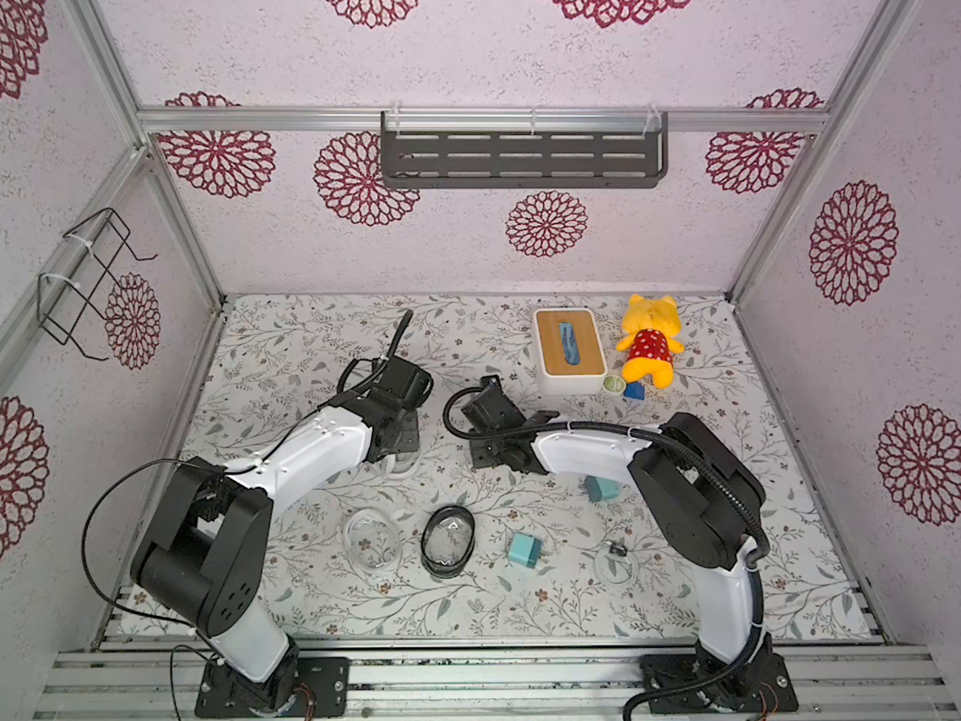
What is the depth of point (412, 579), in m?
0.85
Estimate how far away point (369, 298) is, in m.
1.24
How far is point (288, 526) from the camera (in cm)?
90.3
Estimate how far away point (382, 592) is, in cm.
83.8
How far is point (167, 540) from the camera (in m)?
0.47
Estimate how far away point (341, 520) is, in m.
0.91
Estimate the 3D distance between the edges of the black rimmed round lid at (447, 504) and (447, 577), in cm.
11.0
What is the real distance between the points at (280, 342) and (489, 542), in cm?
59.7
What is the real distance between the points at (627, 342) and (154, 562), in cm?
89.6
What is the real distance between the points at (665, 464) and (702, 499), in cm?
4.6
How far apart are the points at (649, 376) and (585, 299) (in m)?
0.25
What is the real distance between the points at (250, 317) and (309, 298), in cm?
13.3
